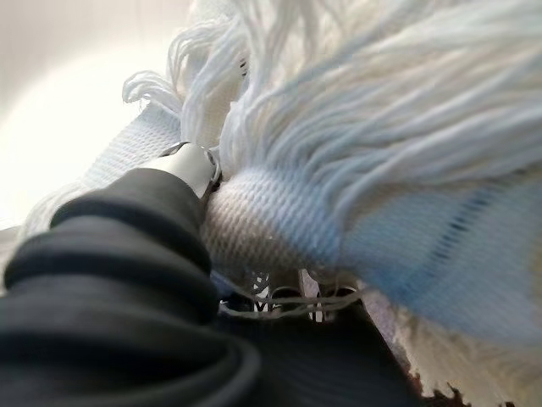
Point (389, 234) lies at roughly 65 mm from the camera.
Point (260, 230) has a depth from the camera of 80 mm.
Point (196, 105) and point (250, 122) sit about 30 mm from each other.
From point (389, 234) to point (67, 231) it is 69 mm.
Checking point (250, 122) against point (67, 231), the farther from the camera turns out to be point (250, 122).
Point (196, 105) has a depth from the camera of 100 mm.
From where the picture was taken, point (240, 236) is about 83 mm away.
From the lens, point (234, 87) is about 93 mm away.
